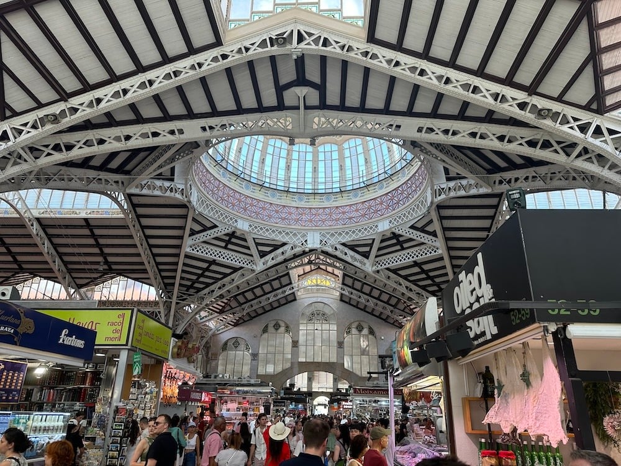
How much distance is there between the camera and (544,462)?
14.1 ft

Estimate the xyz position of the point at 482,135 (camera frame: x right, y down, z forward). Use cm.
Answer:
(499, -283, 1201)

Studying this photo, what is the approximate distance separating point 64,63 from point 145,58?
1787mm

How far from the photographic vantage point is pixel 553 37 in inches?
333

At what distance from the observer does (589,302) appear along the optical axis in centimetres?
355

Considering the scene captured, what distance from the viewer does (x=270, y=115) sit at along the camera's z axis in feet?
44.2

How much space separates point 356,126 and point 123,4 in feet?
23.2

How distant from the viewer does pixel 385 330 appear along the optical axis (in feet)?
124

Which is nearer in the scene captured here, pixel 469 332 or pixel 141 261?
pixel 469 332

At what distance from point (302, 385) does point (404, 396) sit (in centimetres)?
2560

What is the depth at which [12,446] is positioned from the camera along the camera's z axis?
3926 mm

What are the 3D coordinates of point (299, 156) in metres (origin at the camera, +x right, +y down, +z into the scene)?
(-0.77, -5.16, 27.81)

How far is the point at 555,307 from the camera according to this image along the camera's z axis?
3518 mm

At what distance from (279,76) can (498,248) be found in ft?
33.1

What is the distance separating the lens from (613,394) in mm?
4527

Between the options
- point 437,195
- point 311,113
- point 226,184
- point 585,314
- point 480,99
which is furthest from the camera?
point 226,184

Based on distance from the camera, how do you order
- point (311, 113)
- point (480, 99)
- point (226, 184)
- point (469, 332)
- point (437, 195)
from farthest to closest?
point (226, 184) > point (437, 195) > point (311, 113) > point (480, 99) > point (469, 332)

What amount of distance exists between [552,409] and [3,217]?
24.8m

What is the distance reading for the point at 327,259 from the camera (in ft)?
88.0

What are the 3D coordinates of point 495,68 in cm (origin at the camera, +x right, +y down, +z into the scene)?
(433, -385, 966)

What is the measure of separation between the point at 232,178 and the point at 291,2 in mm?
13142

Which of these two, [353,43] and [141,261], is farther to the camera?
[141,261]

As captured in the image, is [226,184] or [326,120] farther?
[226,184]
